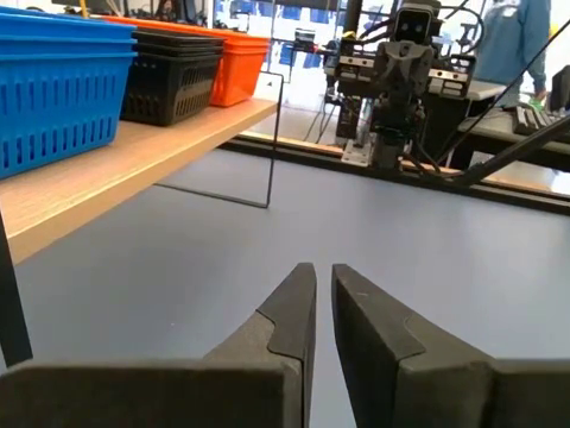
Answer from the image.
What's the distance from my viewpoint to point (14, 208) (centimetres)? Approx. 15.9 cm.
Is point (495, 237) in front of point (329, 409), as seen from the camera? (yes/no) No.
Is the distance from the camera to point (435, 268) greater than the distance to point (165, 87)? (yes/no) Yes.
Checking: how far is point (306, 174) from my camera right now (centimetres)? Approx. 70.9 cm.
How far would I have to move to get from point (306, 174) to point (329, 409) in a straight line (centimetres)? Approx. 49.3 cm.
